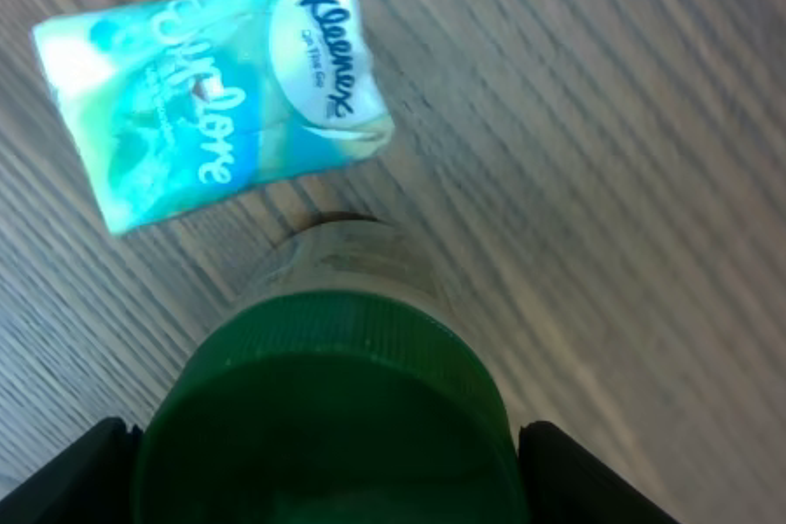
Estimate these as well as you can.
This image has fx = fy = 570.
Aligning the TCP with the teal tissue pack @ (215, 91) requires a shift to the left.
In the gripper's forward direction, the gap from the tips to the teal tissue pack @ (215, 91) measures 0.057 meters.
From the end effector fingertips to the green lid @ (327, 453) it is 0.016 meters.
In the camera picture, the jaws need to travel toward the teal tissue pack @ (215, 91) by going up.
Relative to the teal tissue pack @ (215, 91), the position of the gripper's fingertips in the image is lower.
